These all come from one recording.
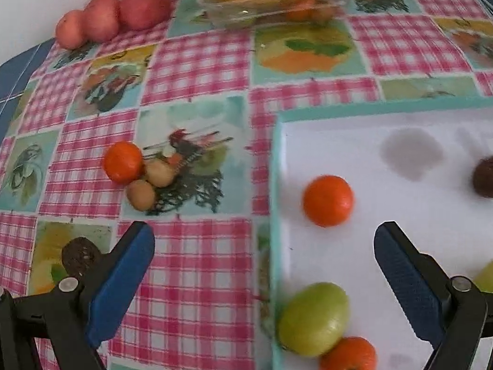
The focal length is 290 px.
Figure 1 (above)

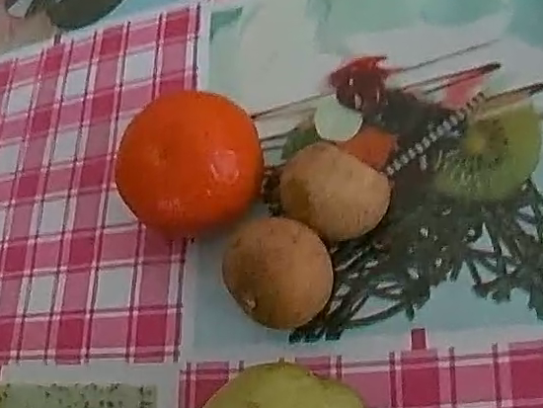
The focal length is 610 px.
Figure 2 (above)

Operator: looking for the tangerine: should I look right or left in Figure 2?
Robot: left
